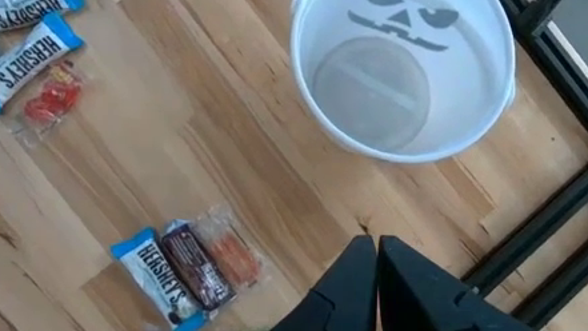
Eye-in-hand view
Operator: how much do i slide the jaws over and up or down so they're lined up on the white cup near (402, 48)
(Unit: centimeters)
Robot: 4.3 cm right / 2.8 cm up
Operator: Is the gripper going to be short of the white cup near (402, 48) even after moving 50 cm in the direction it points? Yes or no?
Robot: No
